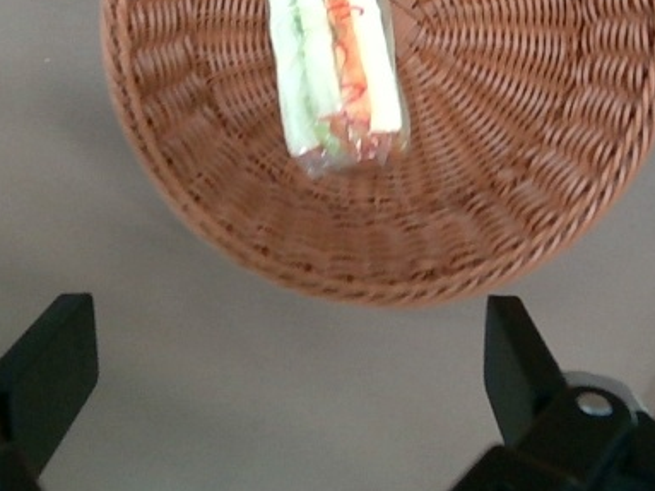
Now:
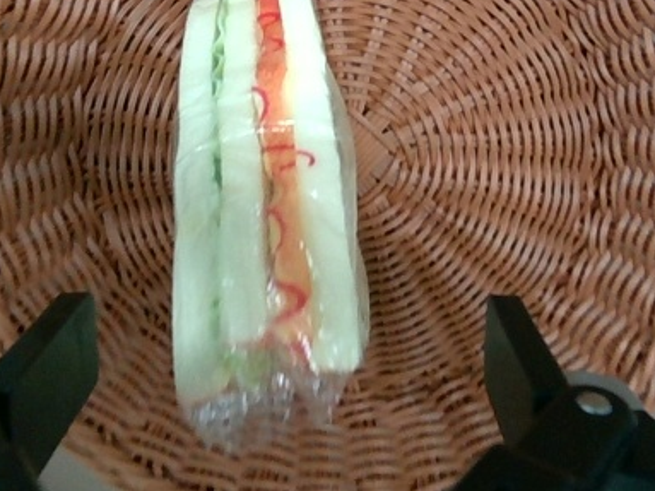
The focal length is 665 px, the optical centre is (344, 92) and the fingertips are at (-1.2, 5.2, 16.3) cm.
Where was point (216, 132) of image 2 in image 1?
[294, 1]
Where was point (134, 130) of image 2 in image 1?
[230, 23]
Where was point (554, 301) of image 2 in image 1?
[552, 129]
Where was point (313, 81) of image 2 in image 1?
out of view
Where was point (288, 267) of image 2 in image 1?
[351, 74]
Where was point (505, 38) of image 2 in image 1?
out of view
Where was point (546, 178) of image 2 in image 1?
[538, 35]
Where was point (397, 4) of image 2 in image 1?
out of view
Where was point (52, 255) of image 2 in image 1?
[182, 114]
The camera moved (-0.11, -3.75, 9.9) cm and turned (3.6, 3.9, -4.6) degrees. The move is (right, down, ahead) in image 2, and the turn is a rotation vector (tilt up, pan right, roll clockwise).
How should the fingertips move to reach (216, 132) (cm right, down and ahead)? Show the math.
Match in image 1: (294, 1)
Lens distortion: small
With the camera's turn undone = (294, 1) rotated by (-3.6, -3.9, 4.6) degrees = (255, 37)
Disparity in y = 37 - 132 = -95 px
Pixels from centre = 37 - 92 = -55 px
Depth = (focal length · move down - pixels from centre · move ahead) / disparity = (665 · (-3.75) - (-55) · 9.9) / (-95) = (-2493.75 - (-544.5)) / (-95) = -1949.25 / (-95) = 20.5 cm
Right of the camera = (x - centre x) · depth / focal length = (216 - 344) · 20.5 / 665 = -3.9 cm
Down from the camera = (y - centre y) · depth / focal length = (132 - 92) · 20.5 / 665 = 1.2 cm
Offset = (right, down, depth) - fingertips = (-3.9, 1.2, 20.5) - (-1.2, 5.2, 16.3) = (-2.7, -4.0, 4.2) cm
Would the fingertips close on that exact spot? no
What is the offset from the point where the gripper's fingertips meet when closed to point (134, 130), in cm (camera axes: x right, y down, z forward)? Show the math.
Match in image 1: (230, 23)
Lens distortion: small
With the camera's turn undone = (230, 23) rotated by (-3.6, -3.9, 4.6) degrees = (188, 54)
Disparity in y = 54 - 130 = -76 px
Pixels from centre = 54 - 92 = -38 px
Depth = (focal length · move down - pixels from centre · move ahead) / disparity = (665 · (-3.75) - (-38) · 9.9) / (-76) = (-2493.75 - (-376.2)) / (-76) = -2117.55 / (-76) = 27.9 cm
Right of the camera = (x - centre x) · depth / focal length = (134 - 344) · 27.9 / 665 = -8.8 cm
Down from the camera = (y - centre y) · depth / focal length = (130 - 92) · 27.9 / 665 = 1.6 cm
Offset = (right, down, depth) - fingertips = (-8.8, 1.6, 27.9) - (-1.2, 5.2, 16.3) = (-7.6, -3.6, 11.6) cm
Would the fingertips close on that exact spot? no
